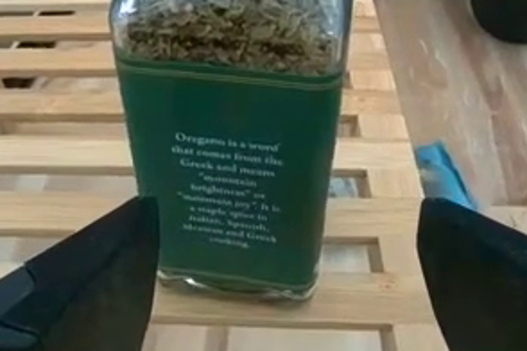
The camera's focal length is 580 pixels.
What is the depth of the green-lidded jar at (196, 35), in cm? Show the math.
True size: about 4.4 cm
Opposite edges: (109, 24), (346, 56)
Size in the image = sqrt((346 - 109)^2 + (56 - 24)^2) = 239 px
Depth = focal length * true size / size in the image = 580 * 4.4 / 239 = 10.7 cm
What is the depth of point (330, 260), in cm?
17.3
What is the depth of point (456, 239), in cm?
9.1
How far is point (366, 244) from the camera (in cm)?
17.1
